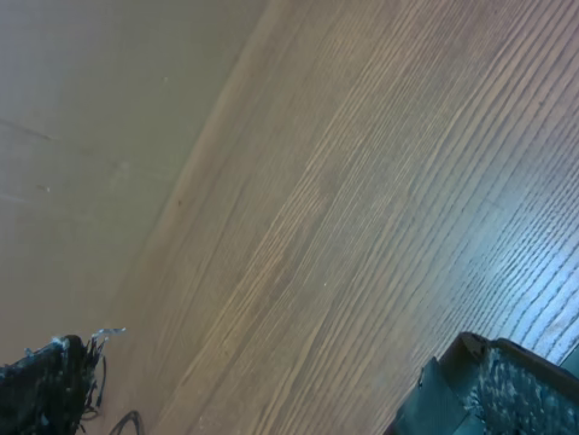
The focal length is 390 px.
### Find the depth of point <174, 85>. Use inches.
30.2

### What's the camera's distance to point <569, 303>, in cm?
27.1

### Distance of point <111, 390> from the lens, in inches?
32.0

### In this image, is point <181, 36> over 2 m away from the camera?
no

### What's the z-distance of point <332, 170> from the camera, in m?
0.490

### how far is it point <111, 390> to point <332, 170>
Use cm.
67.8

